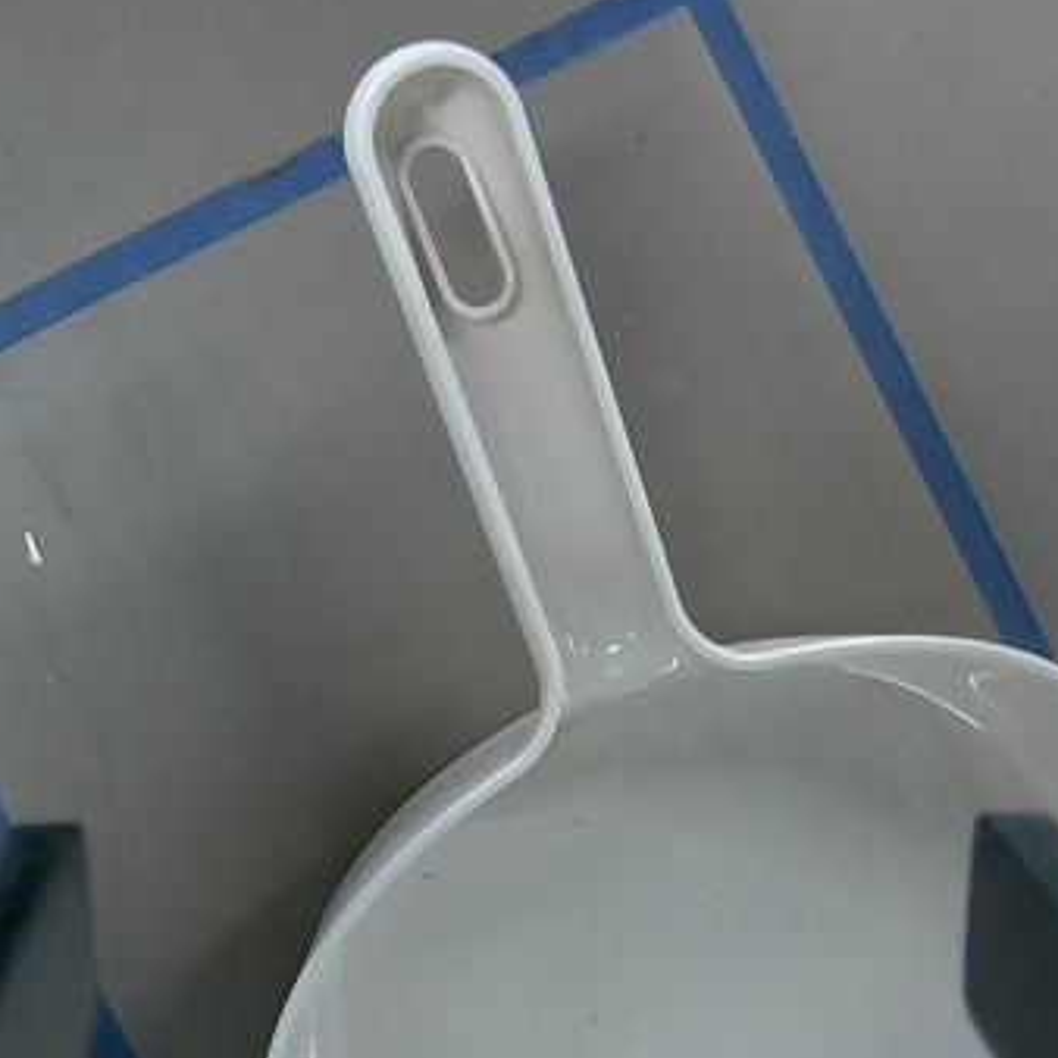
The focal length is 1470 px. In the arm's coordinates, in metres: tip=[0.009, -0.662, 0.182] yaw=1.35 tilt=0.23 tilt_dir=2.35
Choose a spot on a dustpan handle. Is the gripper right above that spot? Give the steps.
Dustpan handle: pixel (561, 561)
Where the gripper would land: (390, 633)
Error right in the image ≈ 0.040 m
Error up in the image ≈ 0.016 m
Image right, in the arm's axes = (cos(yaw), sin(yaw)) = (cos(1.35), sin(1.35)) = (0.219, 0.976)
Image up, in the arm's axes = (-sin(yaw), cos(yaw)) = (-0.976, 0.219)
Move = error right · image right + error up · image up = 0.040 · (0.219, 0.976) + 0.016 · (-0.976, 0.219) = (-0.007, 0.043) m
Target = tip + move = (0.009, -0.662) + (-0.007, 0.043) = (0.002, -0.619) m
Distance to move = √((-0.007)² + 0.043²) = 0.044 m
Lined up (within 0.02 m)? 0.044 ≥ 0.02, so no
